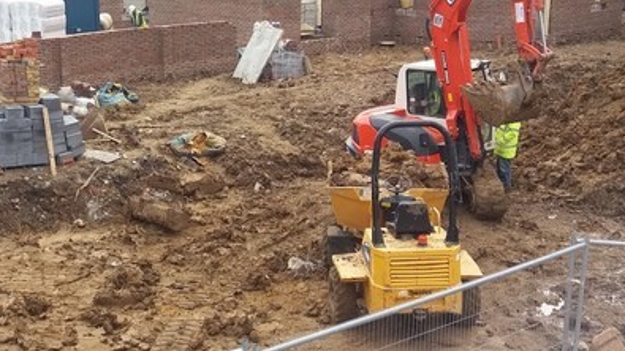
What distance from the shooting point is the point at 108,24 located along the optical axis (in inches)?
1166

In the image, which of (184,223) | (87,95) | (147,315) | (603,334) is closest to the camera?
(603,334)

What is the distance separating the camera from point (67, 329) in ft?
37.5

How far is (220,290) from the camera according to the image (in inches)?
504

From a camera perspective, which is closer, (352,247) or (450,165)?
(450,165)

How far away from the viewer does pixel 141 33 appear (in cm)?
2314

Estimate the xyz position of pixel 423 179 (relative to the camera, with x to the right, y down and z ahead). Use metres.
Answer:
(1.51, 0.05, 13.68)

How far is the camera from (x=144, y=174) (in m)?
17.0

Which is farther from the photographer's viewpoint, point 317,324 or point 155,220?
point 155,220

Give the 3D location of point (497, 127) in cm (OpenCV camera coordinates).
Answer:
(255, -67, 1392)

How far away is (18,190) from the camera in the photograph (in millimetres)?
15654

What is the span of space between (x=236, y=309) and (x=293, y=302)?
0.74m

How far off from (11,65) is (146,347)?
7.32m

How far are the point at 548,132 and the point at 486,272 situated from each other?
7052 millimetres

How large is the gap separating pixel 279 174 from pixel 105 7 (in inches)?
800

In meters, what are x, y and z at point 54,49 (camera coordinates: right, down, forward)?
(-5.72, -2.80, 20.98)

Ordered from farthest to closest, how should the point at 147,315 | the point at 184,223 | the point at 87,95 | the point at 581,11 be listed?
the point at 581,11 > the point at 87,95 > the point at 184,223 > the point at 147,315

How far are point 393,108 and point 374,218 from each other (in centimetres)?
519

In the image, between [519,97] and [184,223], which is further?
[184,223]

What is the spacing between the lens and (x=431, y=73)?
14412 millimetres

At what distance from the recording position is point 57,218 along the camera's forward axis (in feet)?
51.9

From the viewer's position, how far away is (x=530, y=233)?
14.5 meters

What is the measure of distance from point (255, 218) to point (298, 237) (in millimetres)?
1437
